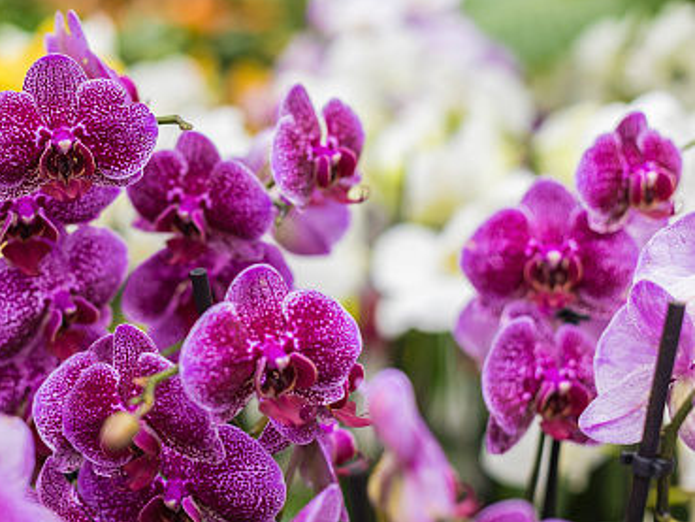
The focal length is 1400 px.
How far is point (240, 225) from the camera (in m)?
0.60
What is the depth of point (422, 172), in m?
1.03
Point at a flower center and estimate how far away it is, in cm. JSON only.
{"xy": [64, 164], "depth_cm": 54.8}
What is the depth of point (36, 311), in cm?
58.6
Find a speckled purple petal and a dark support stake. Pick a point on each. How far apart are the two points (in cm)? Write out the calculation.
Speckled purple petal: pixel (513, 375), depth ≈ 60.2 cm
Dark support stake: pixel (552, 483), depth ≈ 62.2 cm
Offset in the image plane ≈ 5.4 cm
Depth offset = 62.2 - 60.2 = 2.0 cm
Straight-line distance = √(offset in the image plane² + depth offset²) = √(5.4² + 2.0²) = 5.8 cm
